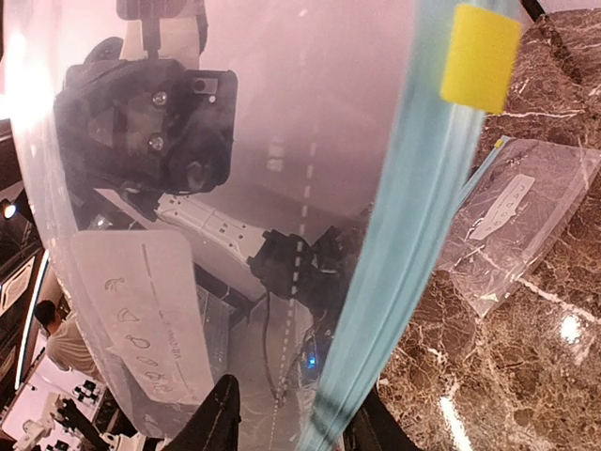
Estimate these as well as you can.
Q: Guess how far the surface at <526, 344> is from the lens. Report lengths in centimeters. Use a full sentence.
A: The surface at <526, 344> lies at roughly 21.6cm from the camera.
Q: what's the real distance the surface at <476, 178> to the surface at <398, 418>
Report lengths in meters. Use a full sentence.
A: The straight-line distance between the surface at <476, 178> and the surface at <398, 418> is 0.324m.
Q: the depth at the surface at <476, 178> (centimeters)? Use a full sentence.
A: From the lens, the surface at <476, 178> is about 39.5cm away.
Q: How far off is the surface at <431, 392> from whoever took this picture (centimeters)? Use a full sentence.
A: From the viewpoint of this photo, the surface at <431, 392> is 26.8cm away.
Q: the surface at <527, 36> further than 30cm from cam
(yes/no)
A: yes
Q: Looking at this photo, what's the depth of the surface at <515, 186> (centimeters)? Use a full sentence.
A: The range from the camera to the surface at <515, 186> is 32.6cm.
